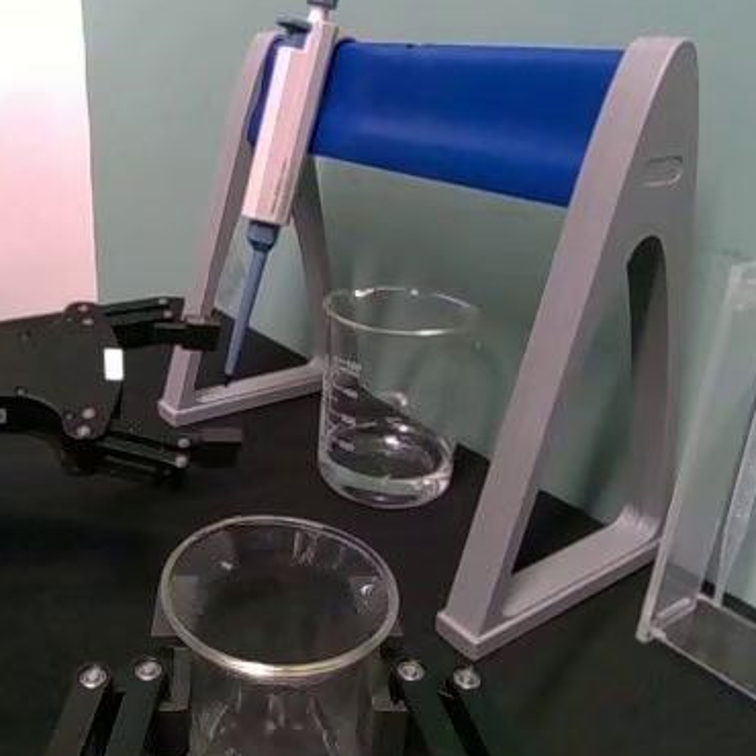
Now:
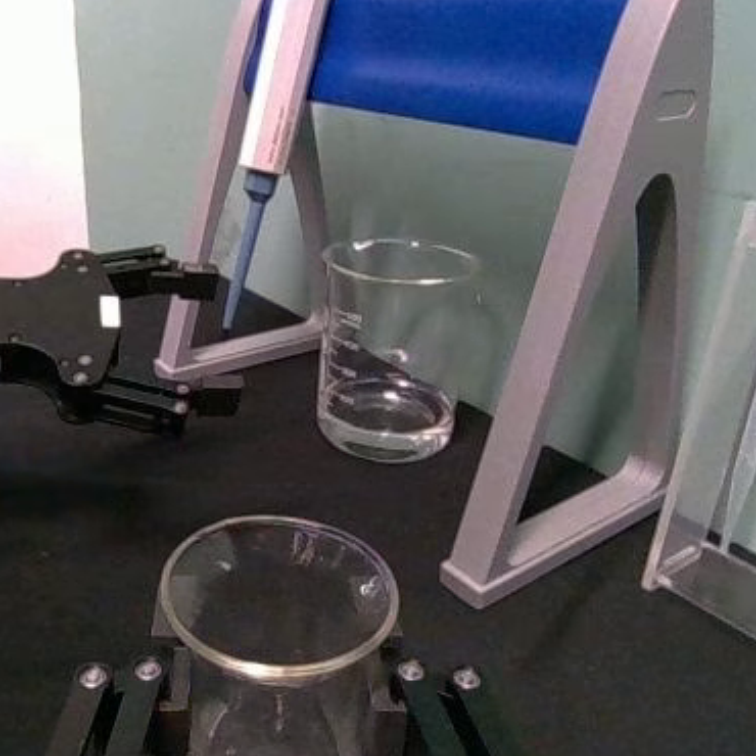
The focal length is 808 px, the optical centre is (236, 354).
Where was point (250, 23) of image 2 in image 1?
[254, 78]
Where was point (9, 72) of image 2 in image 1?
[21, 112]
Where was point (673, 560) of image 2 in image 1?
[667, 612]
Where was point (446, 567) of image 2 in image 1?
[442, 616]
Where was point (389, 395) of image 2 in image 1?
[389, 440]
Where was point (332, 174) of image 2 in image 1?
[335, 219]
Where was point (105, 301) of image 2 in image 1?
[109, 354]
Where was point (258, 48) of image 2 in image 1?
[261, 101]
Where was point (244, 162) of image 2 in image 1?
[247, 212]
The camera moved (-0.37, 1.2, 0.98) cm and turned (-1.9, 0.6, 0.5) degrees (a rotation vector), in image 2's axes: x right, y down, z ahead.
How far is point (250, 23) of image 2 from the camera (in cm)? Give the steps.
Match in image 1: (254, 78)
Lens distortion: small
Corrected for the turn = (254, 78) rotated by (1.9, -0.6, -0.5) degrees = (243, 48)
Shift in y = 48 - 23 = 25 px
Pixels from centre = 48 - 354 = -306 px
Depth = (focal length × move down - pixels from centre × move ahead) / shift = (808 × 1.2 - (-306) × 0.98) / 25 = (969.6 - (-299.88)) / 25 = 1269.48 / 25 = 50.8 cm
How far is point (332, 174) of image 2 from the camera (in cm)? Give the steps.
Match in image 1: (335, 219)
Lens distortion: small
Corrected for the turn = (335, 219) rotated by (1.9, -0.6, -0.5) degrees = (326, 191)
Shift in y = 191 - 174 = 17 px
Pixels from centre = 191 - 354 = -163 px
Depth = (focal length × move down - pixels from centre × move ahead) / shift = (808 × 1.2 - (-163) × 0.98) / 17 = (969.6 - (-159.74)) / 17 = 1129.34 / 17 = 66.4 cm
